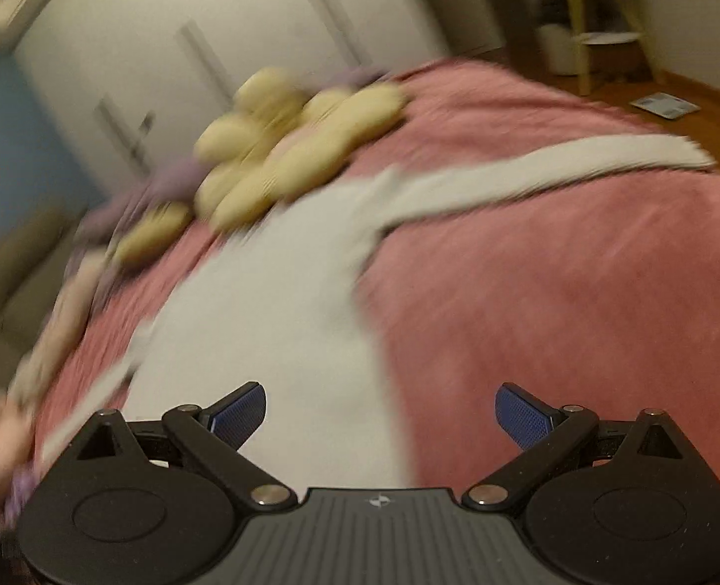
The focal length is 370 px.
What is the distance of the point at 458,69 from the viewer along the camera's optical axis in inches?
34.87

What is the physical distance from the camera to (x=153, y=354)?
53.3cm

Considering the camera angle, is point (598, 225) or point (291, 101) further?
point (291, 101)

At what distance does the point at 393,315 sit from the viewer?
0.319 meters

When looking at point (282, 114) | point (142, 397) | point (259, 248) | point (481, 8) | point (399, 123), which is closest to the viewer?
point (142, 397)

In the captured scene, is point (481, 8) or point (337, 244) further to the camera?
point (481, 8)

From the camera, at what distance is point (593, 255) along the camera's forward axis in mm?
247

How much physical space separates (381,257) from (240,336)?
0.192 metres

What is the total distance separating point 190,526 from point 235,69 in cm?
246.2

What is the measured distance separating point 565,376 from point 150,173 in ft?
9.174

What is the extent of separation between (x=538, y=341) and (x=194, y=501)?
232 mm

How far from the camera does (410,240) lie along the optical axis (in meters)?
0.391

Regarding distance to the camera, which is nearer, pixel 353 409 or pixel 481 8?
pixel 353 409

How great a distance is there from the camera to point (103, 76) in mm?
1769

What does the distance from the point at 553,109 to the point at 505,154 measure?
0.145 metres

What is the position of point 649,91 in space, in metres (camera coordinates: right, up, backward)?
(1.506, 1.085, -1.285)

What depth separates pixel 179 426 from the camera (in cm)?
7.9

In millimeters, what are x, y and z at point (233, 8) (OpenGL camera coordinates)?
(-789, 1709, -1652)

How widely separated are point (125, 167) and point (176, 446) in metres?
2.889

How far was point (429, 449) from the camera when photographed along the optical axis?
217mm

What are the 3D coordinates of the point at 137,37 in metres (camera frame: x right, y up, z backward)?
(-1.480, 1.656, -1.655)

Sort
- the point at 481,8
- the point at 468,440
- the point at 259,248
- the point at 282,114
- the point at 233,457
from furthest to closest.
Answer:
the point at 481,8
the point at 282,114
the point at 259,248
the point at 468,440
the point at 233,457

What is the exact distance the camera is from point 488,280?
29.0 cm
